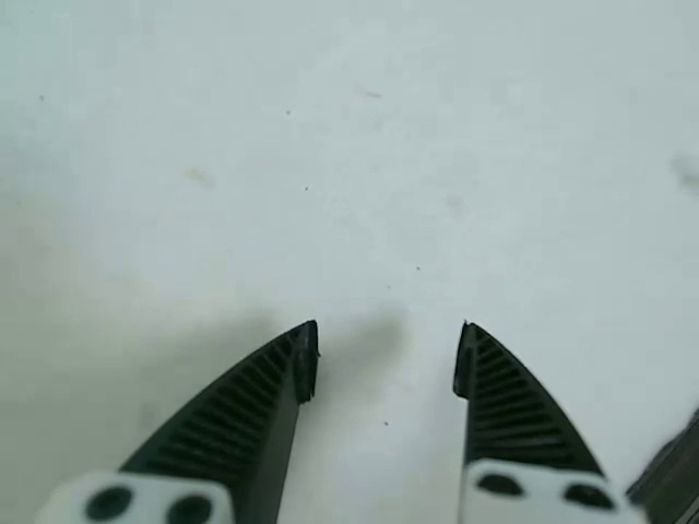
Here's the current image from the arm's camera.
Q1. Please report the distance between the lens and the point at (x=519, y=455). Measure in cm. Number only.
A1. 8.4

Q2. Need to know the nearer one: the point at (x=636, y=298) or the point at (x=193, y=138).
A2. point at (x=193, y=138)

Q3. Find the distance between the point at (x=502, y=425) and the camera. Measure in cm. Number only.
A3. 9.1

